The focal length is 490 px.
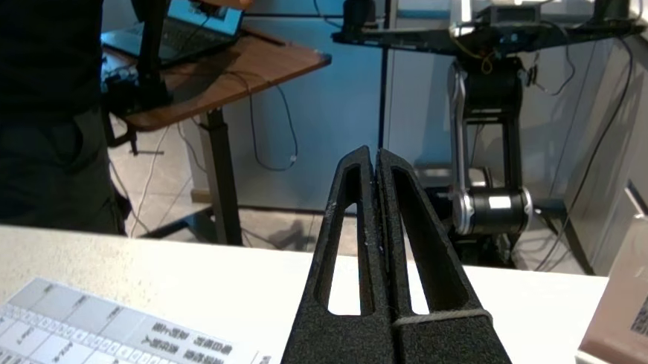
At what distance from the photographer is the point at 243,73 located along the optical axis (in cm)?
107.5

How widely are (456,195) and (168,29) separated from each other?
2.821 feet

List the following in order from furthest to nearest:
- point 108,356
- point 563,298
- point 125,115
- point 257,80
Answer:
1. point 257,80
2. point 125,115
3. point 563,298
4. point 108,356

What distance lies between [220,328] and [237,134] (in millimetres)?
1413

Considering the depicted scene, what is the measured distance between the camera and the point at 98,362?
1.389 ft

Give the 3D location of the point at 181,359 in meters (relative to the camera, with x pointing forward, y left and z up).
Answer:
(0.425, 0.125, -0.157)

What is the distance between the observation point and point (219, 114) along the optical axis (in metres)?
1.33

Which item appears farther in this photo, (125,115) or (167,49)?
(167,49)

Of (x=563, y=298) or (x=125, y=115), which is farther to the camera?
(x=125, y=115)

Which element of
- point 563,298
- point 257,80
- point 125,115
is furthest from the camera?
point 257,80

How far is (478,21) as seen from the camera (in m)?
1.16

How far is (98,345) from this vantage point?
438 millimetres

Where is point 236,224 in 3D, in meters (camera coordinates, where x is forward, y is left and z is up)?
(1.557, 0.279, -0.139)

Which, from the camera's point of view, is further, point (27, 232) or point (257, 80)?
point (257, 80)

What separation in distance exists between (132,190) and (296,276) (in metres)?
1.75

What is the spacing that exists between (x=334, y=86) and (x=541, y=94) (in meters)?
0.69

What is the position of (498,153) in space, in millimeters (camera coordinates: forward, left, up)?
(1767, -643, 103)

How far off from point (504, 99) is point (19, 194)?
1098mm

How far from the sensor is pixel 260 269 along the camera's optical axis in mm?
521

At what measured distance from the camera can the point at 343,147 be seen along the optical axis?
1.80 meters

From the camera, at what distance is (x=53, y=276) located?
513 mm

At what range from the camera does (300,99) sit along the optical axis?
1708 mm
